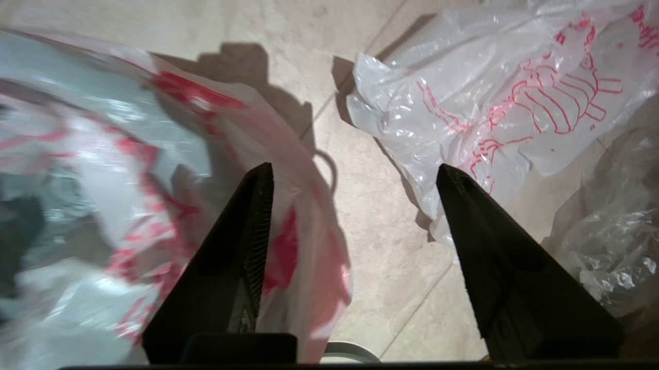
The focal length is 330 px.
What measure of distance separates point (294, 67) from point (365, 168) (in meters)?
0.158

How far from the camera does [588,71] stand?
400 millimetres

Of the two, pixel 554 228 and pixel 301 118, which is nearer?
pixel 301 118

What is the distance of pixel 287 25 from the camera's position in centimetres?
40.7

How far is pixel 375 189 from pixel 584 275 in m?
0.322

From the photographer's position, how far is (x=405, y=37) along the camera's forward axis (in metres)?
0.444

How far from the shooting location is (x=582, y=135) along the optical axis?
0.417 meters

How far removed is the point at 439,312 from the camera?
0.517 meters

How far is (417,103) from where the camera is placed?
1.130 feet

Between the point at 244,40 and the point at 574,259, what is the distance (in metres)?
0.556

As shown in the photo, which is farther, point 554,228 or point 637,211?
point 554,228

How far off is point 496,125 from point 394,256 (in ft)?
0.728

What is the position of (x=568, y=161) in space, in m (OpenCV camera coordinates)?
(0.317, -0.033, 0.440)

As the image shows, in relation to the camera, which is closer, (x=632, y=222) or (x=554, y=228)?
(x=632, y=222)

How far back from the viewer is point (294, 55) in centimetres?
41.3

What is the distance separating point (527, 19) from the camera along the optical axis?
1.173 feet

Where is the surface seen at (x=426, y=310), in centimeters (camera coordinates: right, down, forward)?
(14.6, 19.1, 51.1)

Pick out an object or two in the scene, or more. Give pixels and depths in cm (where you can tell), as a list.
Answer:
- clear crumpled bag (607, 220)
- full trash bag (489, 102): 35.7 cm
